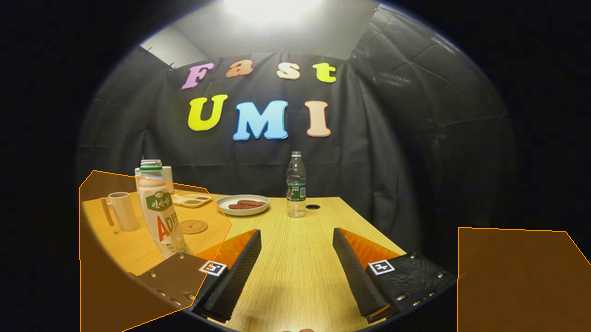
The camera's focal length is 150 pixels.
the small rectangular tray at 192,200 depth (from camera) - 517 millimeters
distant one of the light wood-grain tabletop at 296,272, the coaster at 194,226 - The coaster
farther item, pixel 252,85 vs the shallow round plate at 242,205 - Pixel 252,85
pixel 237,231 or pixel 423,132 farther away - Pixel 423,132
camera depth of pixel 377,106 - 762 millimeters
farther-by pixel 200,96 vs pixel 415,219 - 328 millimeters
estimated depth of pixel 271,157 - 924 millimeters
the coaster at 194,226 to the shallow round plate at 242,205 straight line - 217 millimeters
